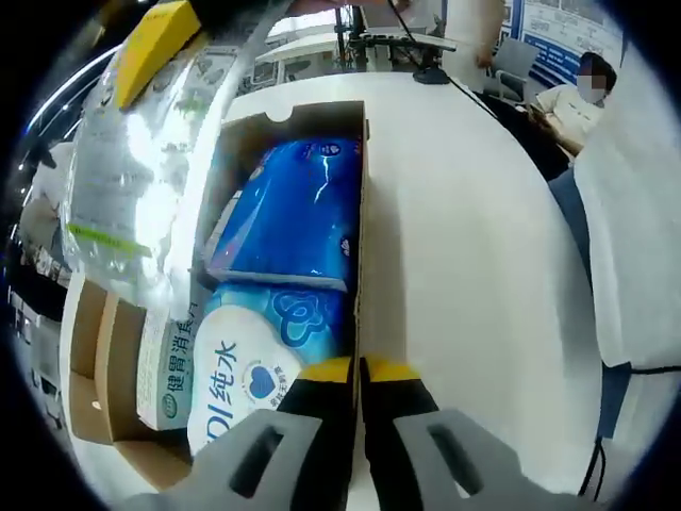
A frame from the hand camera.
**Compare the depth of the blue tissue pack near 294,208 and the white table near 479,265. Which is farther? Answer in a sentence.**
In this photo, of the blue tissue pack near 294,208 and the white table near 479,265, the more distant one is the white table.

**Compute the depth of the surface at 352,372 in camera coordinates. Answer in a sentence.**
The camera depth at the surface at 352,372 is 89 millimeters.

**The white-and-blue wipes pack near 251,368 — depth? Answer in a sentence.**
The depth of the white-and-blue wipes pack near 251,368 is 90 millimeters.

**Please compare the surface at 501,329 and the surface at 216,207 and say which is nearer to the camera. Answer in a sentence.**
From the camera's viewpoint, the closer of the surface at 501,329 and the surface at 216,207 is the surface at 501,329.

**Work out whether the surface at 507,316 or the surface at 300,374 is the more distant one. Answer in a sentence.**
Of the surface at 507,316 and the surface at 300,374, the camera is farther from the surface at 507,316.

